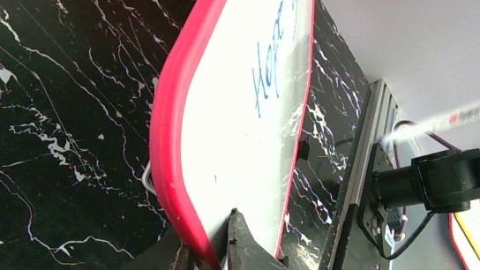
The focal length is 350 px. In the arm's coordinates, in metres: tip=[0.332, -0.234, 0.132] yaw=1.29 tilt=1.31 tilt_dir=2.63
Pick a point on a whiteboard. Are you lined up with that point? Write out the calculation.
Whiteboard: pixel (233, 87)
Spot straight below the gripper: (91, 251)
Offset right in the picture ≈ -0.019 m (measured in the arm's xy plane; from this camera angle, the point appears right of the landing spot)
Offset up in the picture ≈ 0.040 m
Picture right, in the arm's axes = (cos(yaw), sin(yaw)) = (cos(1.29), sin(1.29)) = (0.277, 0.961)
Picture up, in the arm's axes = (-sin(yaw), cos(yaw)) = (-0.961, 0.277)
Move = offset right · picture right + offset up · picture up = -0.019 · (0.277, 0.961) + 0.040 · (-0.961, 0.277) = (-0.044, -0.007) m
New position = tip + move = (0.332, -0.234) + (-0.044, -0.007) = (0.288, -0.241) m
Distance to move = √((-0.044)² + (-0.007)²) = 0.045 m
Lined up (within 0.02 m)? 0.045 ≥ 0.02, so no
